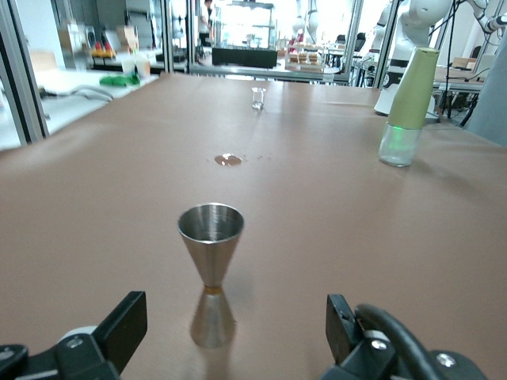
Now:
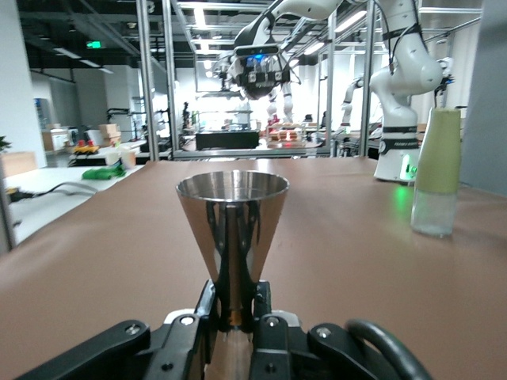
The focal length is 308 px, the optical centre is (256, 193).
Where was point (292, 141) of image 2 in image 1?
[312, 64]
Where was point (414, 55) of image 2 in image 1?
out of view
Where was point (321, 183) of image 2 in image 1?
[321, 110]
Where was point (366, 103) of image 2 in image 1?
[389, 30]
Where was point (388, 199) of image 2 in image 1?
[378, 131]
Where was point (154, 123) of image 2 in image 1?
[169, 32]
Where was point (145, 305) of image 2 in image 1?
[144, 187]
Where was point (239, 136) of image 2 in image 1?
[257, 54]
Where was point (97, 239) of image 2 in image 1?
[112, 138]
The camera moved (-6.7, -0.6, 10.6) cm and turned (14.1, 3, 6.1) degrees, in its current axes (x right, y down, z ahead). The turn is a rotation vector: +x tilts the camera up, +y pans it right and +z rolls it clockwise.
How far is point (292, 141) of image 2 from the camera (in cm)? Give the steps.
Match in image 1: (312, 64)
Lens distortion: small
Corrected for the turn = (312, 64) rotated by (-14.1, -3, -6.1) degrees = (283, 143)
Shift in x = 283 - 292 = -9 px, too small to triangulate
Depth ≈ 255.1 cm
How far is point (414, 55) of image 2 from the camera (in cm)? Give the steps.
Match in image 1: out of view, so can't triangulate
Depth ≈ 86.0 cm
